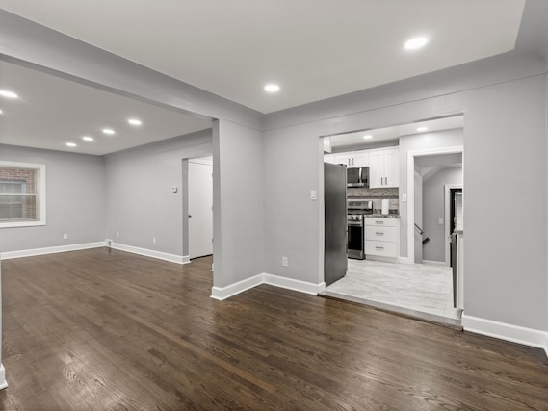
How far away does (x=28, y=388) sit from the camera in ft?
6.29

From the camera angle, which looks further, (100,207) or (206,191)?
(100,207)

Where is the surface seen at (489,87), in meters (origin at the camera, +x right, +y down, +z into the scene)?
(1.98, -1.09, 2.55)

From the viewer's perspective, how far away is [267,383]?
1939 mm

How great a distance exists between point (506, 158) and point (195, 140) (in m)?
4.70

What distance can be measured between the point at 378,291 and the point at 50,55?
13.8 feet

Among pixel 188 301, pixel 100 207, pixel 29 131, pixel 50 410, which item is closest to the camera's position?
pixel 50 410

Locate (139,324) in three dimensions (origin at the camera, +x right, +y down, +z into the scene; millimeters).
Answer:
(-1375, 1220, 2884)

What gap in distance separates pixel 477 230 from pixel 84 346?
371 centimetres

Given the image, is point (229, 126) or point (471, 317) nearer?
point (471, 317)

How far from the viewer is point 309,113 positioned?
3.73 meters

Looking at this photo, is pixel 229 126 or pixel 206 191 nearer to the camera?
pixel 229 126

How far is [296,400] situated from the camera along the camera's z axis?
5.80ft

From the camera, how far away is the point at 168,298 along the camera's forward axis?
365 centimetres

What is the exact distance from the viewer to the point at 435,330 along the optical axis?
2668mm

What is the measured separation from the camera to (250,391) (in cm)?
186

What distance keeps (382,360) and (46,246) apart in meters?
7.82

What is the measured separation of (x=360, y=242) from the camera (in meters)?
5.95

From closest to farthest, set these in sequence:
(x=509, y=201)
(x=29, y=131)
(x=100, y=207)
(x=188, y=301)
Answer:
1. (x=509, y=201)
2. (x=188, y=301)
3. (x=29, y=131)
4. (x=100, y=207)

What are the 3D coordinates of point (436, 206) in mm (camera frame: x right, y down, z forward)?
(3725, 20, 6354)

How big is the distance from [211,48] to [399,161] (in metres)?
4.54

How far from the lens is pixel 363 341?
98.3 inches

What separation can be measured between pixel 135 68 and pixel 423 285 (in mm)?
4472
